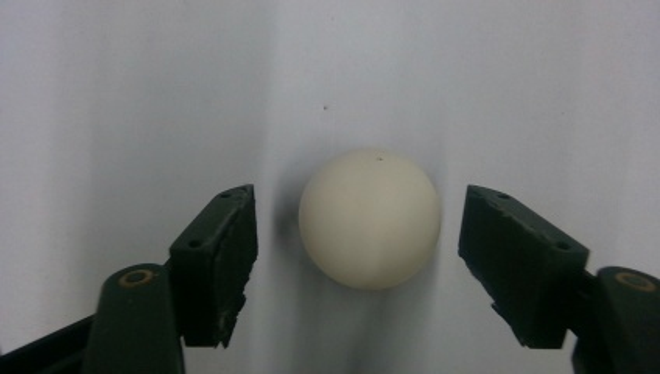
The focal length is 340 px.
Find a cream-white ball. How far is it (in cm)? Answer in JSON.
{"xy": [369, 220], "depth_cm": 8.4}
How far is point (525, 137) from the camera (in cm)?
12.1
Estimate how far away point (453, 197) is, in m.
0.123
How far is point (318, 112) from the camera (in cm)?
12.2
